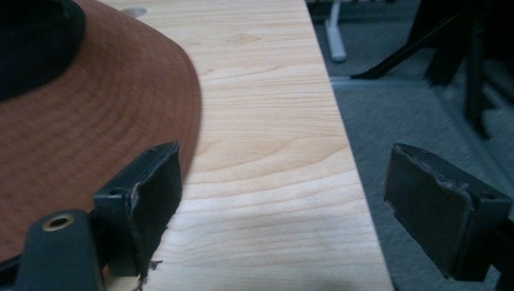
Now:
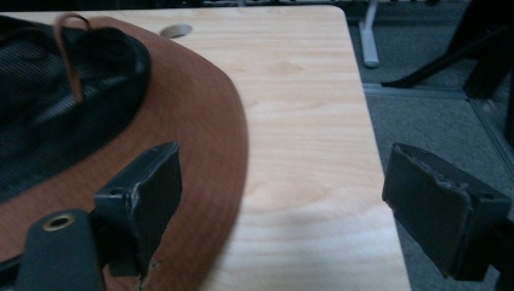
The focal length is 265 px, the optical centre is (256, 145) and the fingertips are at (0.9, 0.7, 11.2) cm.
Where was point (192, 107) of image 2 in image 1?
[139, 73]
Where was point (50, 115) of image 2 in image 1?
out of view
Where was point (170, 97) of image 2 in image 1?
[111, 60]
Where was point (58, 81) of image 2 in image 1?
out of view
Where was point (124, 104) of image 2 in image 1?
[48, 57]
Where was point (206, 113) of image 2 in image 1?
[155, 79]
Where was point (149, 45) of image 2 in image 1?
[85, 6]
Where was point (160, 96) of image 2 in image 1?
[98, 57]
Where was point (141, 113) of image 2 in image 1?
[72, 69]
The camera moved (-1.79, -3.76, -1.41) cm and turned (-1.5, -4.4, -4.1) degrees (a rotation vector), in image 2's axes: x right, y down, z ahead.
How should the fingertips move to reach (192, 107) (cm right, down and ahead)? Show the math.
Same point in image 1: (139, 73)
Lens distortion: small
Corrected for the turn = (139, 73) rotated by (1.5, 4.4, 4.1) degrees = (167, 60)
Disparity in y = 60 − 107 = -47 px
Pixels from centre = 60 − 145 = -85 px
Depth = (focal length × move down − pixels from centre × move ahead) / disparity = (265 × (-3.76) − (-85) × (-1.41)) / (-47) = (-996.4 − 119.85) / (-47) = -1116.25 / (-47) = 23.8 cm
Right of the camera = (x − centre x) × depth / focal length = (192 − 256) × 23.8 / 265 = -5.7 cm
Down from the camera = (y − centre y) × depth / focal length = (107 − 145) × 23.8 / 265 = -3.4 cm
Offset = (right, down, depth) − fingertips = (-5.7, -3.4, 23.8) − (0.9, 0.7, 11.2) = (-6.6, -4.1, 12.6) cm
Between the fingers? no
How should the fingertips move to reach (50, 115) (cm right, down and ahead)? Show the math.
Same point in image 1: out of view, so can't triangulate
Depth ≈ 24.7 cm
Right of the camera ≈ -19.5 cm
Down from the camera ≈ -2.8 cm
Offset = (right, down, depth) − fingertips = (-19.5, -2.8, 24.7) − (0.9, 0.7, 11.2) = (-20.4, -3.5, 13.5) cm
Between the fingers? no
